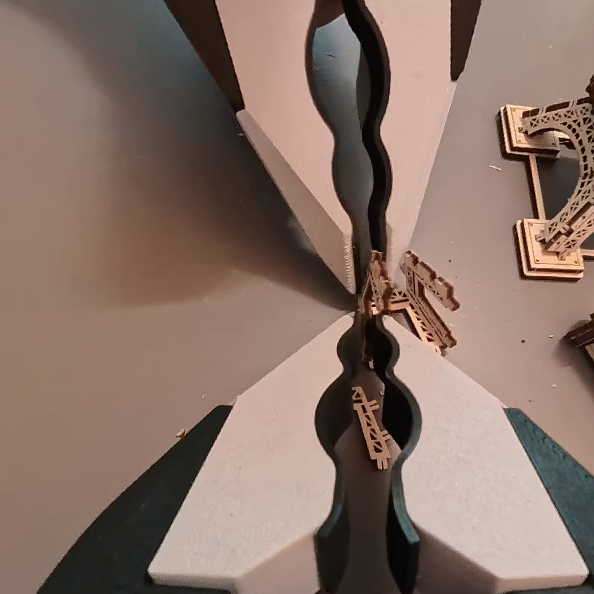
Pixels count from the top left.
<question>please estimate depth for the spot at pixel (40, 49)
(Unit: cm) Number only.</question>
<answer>21.3</answer>
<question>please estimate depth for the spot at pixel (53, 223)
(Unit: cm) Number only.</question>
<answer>17.8</answer>
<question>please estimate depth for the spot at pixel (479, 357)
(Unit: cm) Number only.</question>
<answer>15.6</answer>
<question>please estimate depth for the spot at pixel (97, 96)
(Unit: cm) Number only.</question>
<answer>20.4</answer>
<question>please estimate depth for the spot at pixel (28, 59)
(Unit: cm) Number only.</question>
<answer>21.1</answer>
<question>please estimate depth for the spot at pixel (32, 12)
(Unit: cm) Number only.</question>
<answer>22.2</answer>
